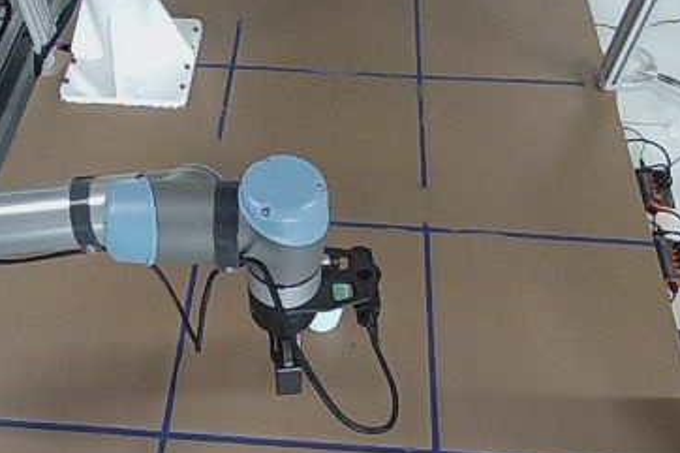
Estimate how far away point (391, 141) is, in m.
1.363
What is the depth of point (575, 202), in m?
1.276
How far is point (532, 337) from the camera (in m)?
1.119
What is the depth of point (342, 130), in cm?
138.2
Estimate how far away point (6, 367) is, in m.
1.087
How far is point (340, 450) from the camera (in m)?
1.010
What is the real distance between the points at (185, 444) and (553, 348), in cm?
59.4
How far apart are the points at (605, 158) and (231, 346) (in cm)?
80.9
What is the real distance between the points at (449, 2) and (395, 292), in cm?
81.5
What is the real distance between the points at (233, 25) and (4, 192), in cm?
95.8
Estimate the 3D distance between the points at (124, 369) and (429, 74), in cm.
87.1
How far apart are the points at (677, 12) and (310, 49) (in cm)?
98.7
